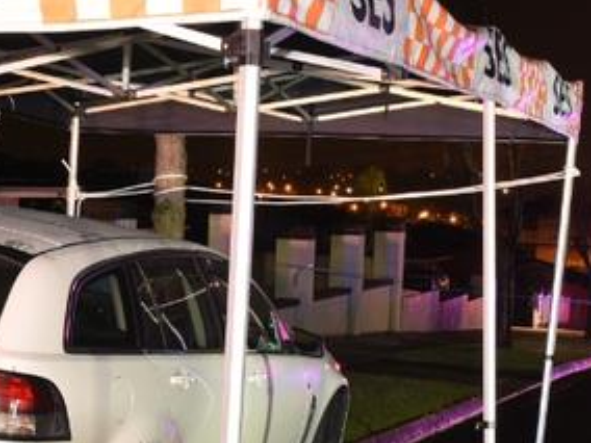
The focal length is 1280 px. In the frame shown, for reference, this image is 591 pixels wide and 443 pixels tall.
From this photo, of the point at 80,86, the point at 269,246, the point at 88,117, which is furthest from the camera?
the point at 269,246

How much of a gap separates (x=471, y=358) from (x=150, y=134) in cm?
1168

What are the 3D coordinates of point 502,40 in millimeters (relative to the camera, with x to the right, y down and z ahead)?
(1131, -992, 6980)

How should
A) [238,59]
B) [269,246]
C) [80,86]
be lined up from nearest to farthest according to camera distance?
[238,59]
[80,86]
[269,246]

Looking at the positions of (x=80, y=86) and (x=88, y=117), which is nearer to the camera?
(x=80, y=86)

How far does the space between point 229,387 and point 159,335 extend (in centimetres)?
180

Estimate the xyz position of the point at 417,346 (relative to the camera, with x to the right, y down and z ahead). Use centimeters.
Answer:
(224, 230, 2352)

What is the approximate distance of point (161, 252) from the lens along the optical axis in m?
6.51

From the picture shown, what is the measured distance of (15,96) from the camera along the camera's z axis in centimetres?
968

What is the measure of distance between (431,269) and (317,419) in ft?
98.7

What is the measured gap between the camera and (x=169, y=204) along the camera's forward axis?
39.5ft

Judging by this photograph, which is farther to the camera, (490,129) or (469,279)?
(469,279)

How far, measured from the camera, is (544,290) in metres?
49.1

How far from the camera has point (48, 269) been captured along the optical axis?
556 cm

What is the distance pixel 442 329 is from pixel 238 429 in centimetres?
2892

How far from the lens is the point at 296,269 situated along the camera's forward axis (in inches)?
885

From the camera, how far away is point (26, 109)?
996 cm

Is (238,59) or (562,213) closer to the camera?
(238,59)

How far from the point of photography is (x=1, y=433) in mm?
5074

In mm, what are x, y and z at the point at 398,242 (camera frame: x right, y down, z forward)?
(2292, 462, 28541)

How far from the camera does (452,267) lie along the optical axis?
49.4 m

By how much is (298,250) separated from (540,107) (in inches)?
586

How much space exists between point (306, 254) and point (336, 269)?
290cm
